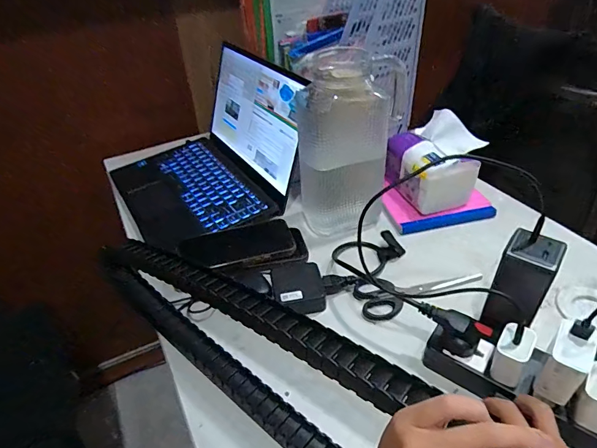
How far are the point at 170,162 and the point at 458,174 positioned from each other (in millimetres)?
551

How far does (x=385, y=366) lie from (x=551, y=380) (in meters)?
0.15

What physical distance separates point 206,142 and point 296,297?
518 mm

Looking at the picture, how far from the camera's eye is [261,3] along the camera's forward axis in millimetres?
752

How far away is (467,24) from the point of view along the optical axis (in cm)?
101.1

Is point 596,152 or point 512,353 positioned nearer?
point 512,353

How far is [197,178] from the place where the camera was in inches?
30.48

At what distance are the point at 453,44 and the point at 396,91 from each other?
0.59 meters

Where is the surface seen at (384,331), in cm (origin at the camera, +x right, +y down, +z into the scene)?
(10.4, 13.1, 49.0)

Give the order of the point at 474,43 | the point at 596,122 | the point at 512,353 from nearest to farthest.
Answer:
the point at 512,353 < the point at 596,122 < the point at 474,43

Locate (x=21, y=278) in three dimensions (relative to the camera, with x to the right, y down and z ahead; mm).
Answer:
(-732, 144, 1060)

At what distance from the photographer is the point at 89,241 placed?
1.13 m

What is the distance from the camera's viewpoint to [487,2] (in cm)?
96.8

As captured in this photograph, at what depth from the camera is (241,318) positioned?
0.51 meters

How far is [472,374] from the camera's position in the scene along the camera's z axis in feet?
1.35

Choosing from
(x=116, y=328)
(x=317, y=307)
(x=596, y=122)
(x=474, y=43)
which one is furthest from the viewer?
(x=116, y=328)

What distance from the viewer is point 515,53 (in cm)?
96.4

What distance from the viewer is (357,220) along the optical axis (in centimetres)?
63.8

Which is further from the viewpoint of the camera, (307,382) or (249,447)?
(249,447)

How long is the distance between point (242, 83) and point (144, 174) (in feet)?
0.86

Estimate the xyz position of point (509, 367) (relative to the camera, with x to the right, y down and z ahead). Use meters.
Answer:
(0.203, 0.138, 0.387)

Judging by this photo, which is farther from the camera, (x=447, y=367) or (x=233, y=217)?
(x=233, y=217)

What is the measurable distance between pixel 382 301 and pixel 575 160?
0.71 m
